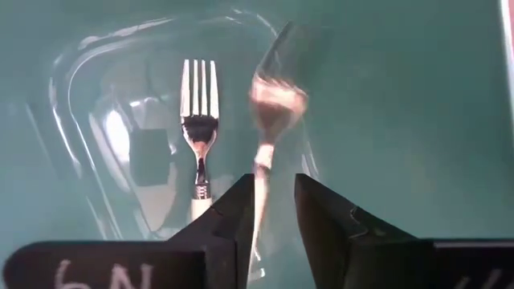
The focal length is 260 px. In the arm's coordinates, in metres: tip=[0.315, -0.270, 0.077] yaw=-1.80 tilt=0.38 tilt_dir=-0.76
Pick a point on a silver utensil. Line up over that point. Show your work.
Silver utensil: at (198, 117)
Where the gripper would land: (250, 166)
Offset right in the picture ≈ -0.034 m
Offset up in the picture ≈ 0.032 m
Picture right, in the arm's axes = (cos(yaw), sin(yaw)) = (cos(-1.80), sin(-1.80)) = (-0.227, -0.974)
Picture up, in the arm's axes = (-sin(yaw), cos(yaw)) = (0.974, -0.227)
Move = offset right × picture right + offset up × picture up = -0.034 × (-0.227, -0.974) + 0.032 × (0.974, -0.227) = (0.039, 0.026) m
Goal = tip + move = (0.315, -0.270) + (0.039, 0.026) = (0.354, -0.244) m
Distance to move = √(0.039² + 0.026²) = 0.047 m
Already lined up (within 0.02 m)? 0.047 ≥ 0.02, so no
